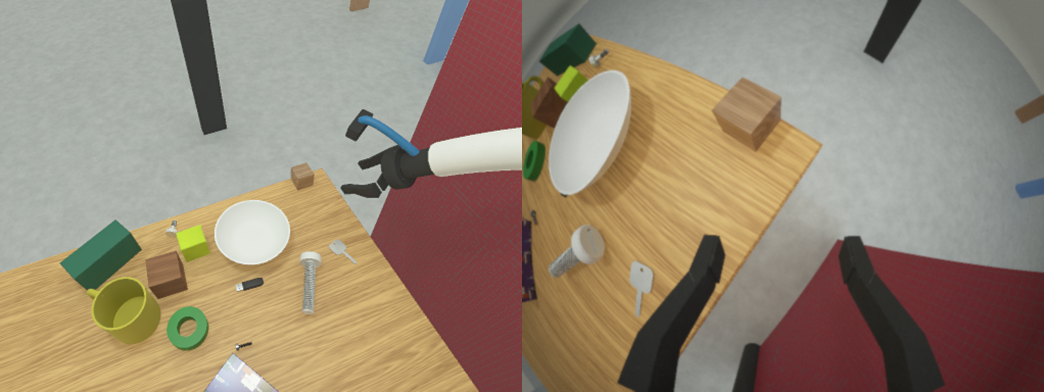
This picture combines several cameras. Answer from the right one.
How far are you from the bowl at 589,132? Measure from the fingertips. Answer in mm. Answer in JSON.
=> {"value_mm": 267}
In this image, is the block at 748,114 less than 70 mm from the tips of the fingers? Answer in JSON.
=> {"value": false}
